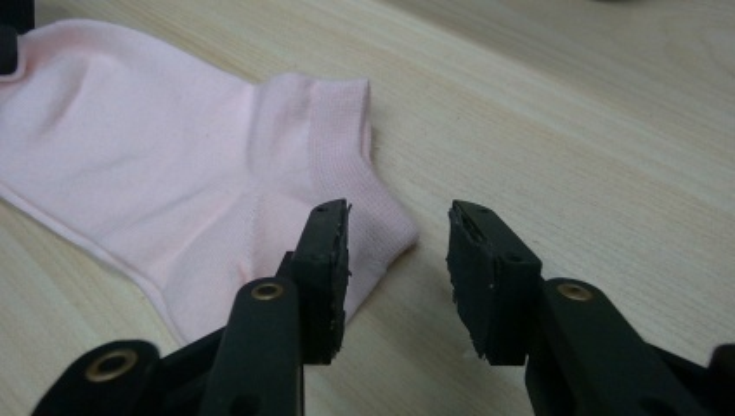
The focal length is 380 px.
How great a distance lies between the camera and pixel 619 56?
0.14 metres

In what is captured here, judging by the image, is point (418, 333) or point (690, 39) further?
point (690, 39)

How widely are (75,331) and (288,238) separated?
0.276 ft

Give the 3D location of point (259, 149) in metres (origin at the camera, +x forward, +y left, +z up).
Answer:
(0.135, 0.039, 0.021)

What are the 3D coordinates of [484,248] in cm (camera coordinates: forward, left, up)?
(7.4, -2.3, -0.8)

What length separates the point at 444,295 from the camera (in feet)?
0.38

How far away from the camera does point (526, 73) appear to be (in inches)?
5.68

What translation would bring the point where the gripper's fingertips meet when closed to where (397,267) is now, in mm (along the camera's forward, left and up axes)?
(8, -1, -13)

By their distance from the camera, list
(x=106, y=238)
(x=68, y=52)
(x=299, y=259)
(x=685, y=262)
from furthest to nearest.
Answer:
(x=68, y=52)
(x=106, y=238)
(x=685, y=262)
(x=299, y=259)

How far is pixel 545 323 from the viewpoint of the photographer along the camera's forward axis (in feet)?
0.21

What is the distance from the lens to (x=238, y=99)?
14.8 cm

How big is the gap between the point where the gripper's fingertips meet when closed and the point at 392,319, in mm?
28

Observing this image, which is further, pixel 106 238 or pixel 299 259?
pixel 106 238

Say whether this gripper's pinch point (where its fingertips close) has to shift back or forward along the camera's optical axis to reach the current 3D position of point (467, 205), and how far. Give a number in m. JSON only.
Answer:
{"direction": "back", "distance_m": 0.022}

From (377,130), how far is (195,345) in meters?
0.10

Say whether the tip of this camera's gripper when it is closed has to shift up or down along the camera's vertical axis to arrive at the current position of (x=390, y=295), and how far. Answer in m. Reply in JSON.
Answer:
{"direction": "down", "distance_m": 0.021}

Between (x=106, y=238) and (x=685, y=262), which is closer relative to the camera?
(x=685, y=262)

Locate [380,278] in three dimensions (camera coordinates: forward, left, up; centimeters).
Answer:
(11.9, -0.4, -2.2)

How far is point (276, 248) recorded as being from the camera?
0.10m

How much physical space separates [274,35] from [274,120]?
0.185ft

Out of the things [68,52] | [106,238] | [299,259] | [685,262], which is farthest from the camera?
[68,52]

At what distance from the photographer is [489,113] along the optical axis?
139 mm

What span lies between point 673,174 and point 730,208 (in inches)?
0.71

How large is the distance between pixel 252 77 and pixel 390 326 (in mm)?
116

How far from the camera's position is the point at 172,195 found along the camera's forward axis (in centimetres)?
13.6

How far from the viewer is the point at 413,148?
0.14 metres

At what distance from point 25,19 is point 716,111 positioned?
275 mm
